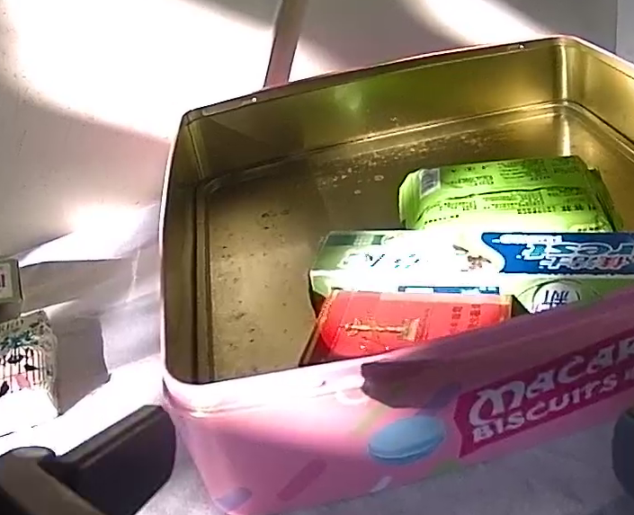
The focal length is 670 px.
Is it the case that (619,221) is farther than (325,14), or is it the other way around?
(325,14)

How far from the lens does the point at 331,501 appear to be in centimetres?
25.3

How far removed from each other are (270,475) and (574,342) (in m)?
0.121

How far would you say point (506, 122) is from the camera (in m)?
0.510

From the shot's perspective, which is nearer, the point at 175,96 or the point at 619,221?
the point at 619,221

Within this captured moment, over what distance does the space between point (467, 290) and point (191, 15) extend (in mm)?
294

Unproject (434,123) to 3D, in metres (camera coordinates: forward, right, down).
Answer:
(0.512, 0.091, -0.105)

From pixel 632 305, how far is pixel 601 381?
1.47 inches

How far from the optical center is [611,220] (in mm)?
356

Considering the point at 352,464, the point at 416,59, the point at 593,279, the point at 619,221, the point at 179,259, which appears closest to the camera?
the point at 352,464

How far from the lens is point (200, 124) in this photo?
47.5 cm

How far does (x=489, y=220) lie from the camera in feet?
1.158

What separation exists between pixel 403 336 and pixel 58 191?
12.40 inches

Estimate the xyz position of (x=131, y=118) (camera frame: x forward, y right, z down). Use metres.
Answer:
(0.480, -0.139, -0.103)

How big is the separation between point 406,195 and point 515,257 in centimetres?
12.5

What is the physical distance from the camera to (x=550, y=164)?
0.392 m

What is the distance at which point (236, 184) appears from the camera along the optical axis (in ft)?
1.624

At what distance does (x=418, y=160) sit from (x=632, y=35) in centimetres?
30.7

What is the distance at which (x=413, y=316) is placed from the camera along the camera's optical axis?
0.300 m

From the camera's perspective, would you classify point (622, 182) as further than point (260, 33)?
No

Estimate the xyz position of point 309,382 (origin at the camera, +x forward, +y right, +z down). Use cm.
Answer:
(21.6, -0.3, 4.1)

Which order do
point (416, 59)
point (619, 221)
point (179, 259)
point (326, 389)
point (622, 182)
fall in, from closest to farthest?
point (326, 389), point (179, 259), point (619, 221), point (622, 182), point (416, 59)

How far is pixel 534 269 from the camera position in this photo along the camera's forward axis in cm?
30.1
